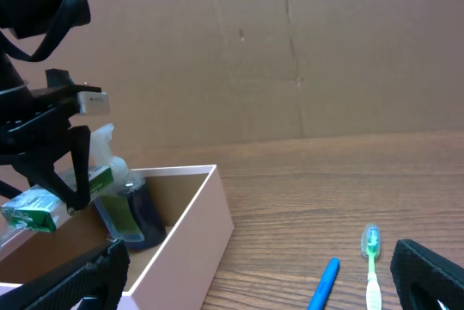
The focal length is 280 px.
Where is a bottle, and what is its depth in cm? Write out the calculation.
Position in the image: (124, 203)
Endpoints: (94, 132), (143, 248)
Size in pixels = sqrt((143 - 94)^2 + (248 - 132)^2) = 126 px
Actual size ≈ 16.9 cm
Depth = focal length * actual size / size in pixels = 280 * 16.9 / 126 = 37.6 cm
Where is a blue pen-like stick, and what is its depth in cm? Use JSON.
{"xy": [322, 292], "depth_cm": 26.9}
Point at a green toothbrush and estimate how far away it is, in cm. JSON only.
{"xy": [370, 235], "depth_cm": 31.2}
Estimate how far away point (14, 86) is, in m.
0.219
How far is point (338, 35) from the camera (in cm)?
52.0
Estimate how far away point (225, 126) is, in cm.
66.9
